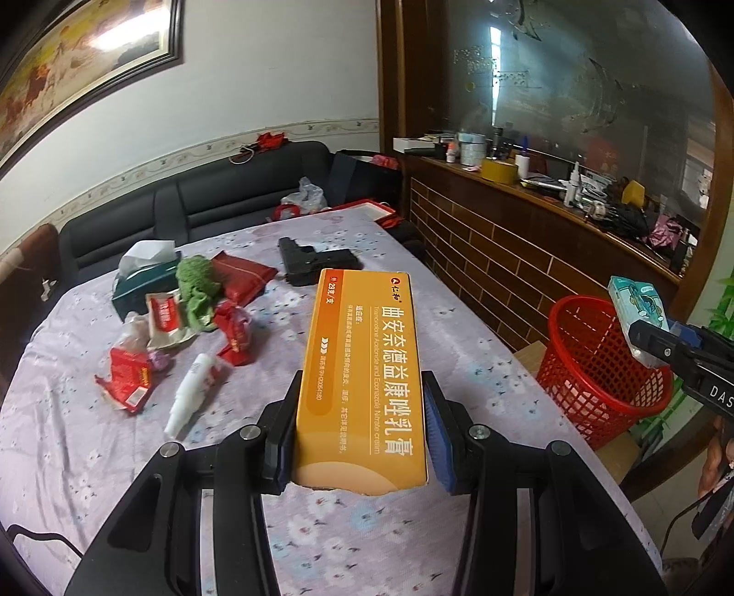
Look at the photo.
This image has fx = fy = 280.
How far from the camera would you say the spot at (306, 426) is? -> 86 millimeters.
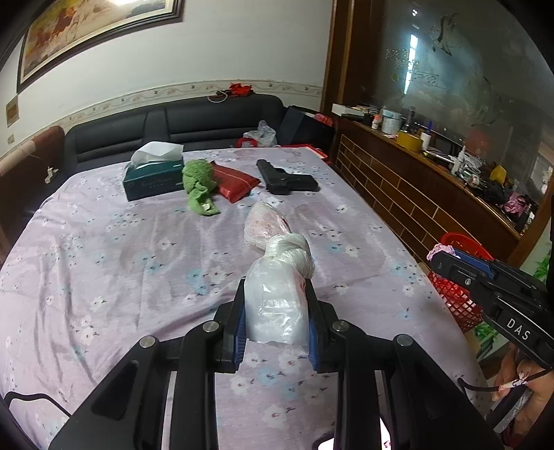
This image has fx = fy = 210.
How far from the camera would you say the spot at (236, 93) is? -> 1277 millimeters.
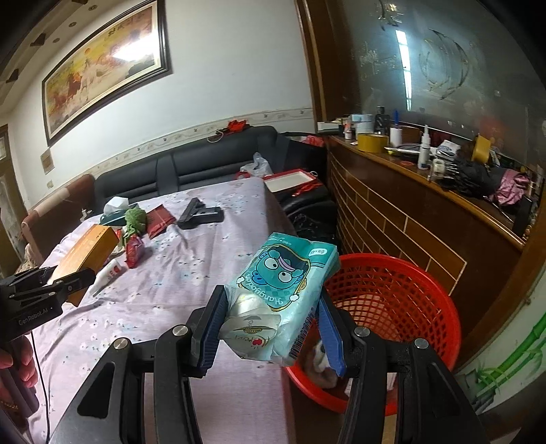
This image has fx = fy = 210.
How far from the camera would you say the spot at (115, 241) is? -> 196 millimeters.
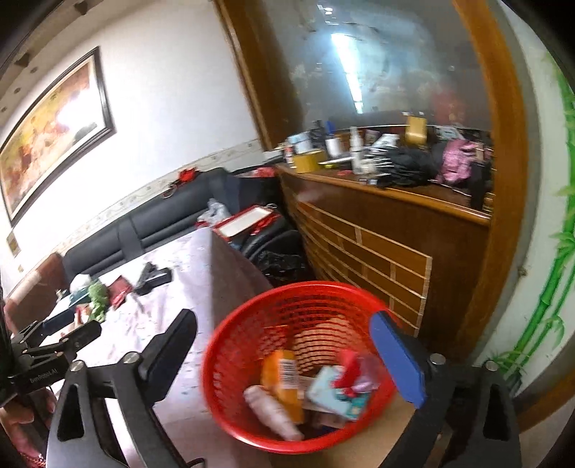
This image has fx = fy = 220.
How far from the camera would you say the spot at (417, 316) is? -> 423 millimeters.
